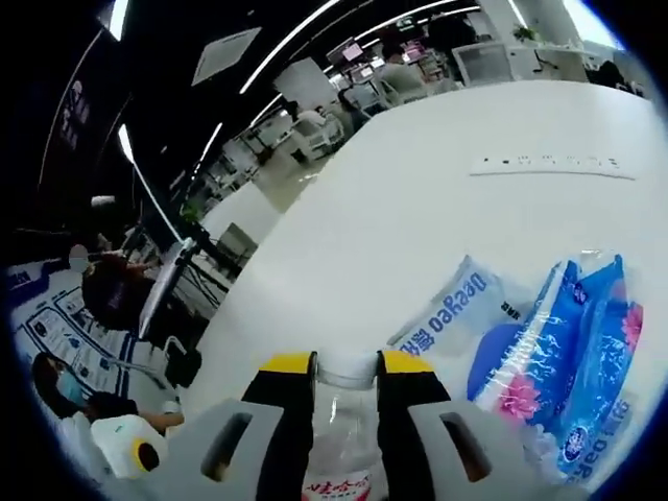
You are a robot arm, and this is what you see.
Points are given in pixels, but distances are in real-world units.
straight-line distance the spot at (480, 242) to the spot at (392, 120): 0.627 meters
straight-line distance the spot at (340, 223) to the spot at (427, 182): 0.159 meters
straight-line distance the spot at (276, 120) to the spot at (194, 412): 5.778 meters
